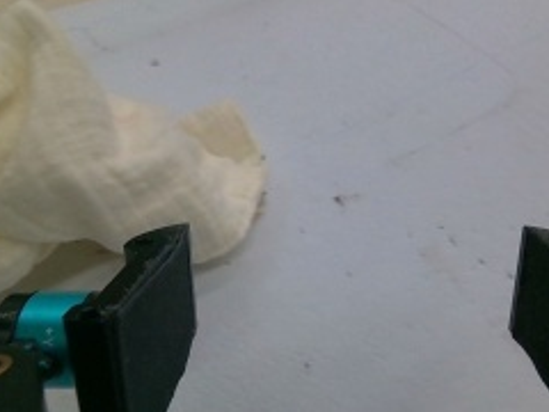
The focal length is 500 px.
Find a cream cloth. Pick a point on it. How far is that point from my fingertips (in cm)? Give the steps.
Where the fingertips would meet: at (349, 266), depth ≈ 11.4 cm
Cream cloth: at (28, 163), depth ≈ 15.9 cm
Forward = object depth − fingertip depth = 15.9 − 11.4 = 4.5 cm
Right of the fingertips ≈ -9.9 cm
Down from the fingertips ≈ -3.0 cm
Straight-line distance = √(forward² + right² + down²) = √(4.5² + (-9.9)² + (-3.0)²) = 11.3 cm
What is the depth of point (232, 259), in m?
0.227
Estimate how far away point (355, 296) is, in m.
0.219
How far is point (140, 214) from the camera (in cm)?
18.2
